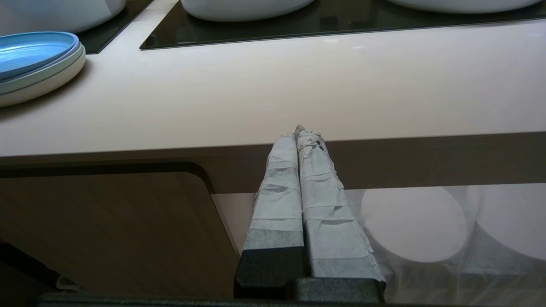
(1) Pixel 470,157 is it farther from camera than the cabinet @ 107,226?
Solution: no
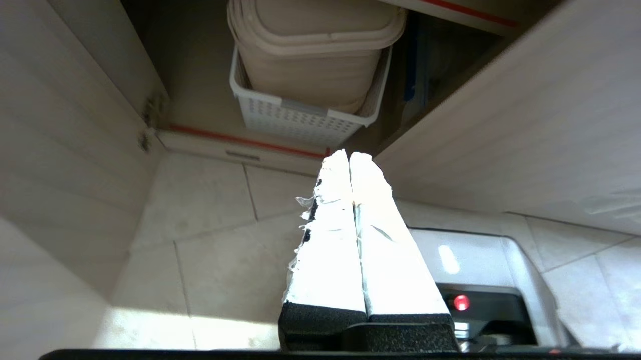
(2) The white perforated basket @ 300,117 is it farther from camera than the lidded beige bin @ 315,50?
Solution: yes
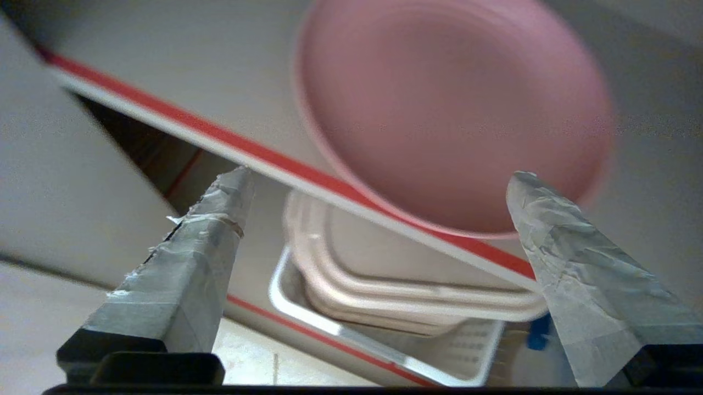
(3) Pixel 679,323 is it farther from camera than the red-edged shelf @ 263,156?
Solution: no
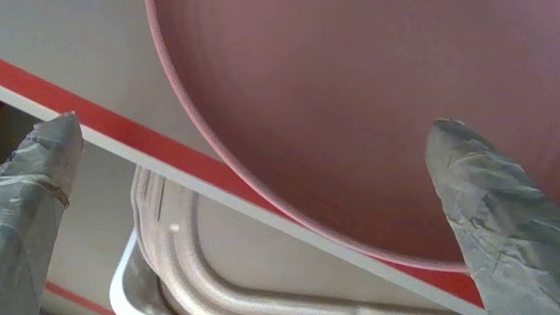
(4) Pixel 388,137 is it farther from camera than pixel 260,236?
Solution: no
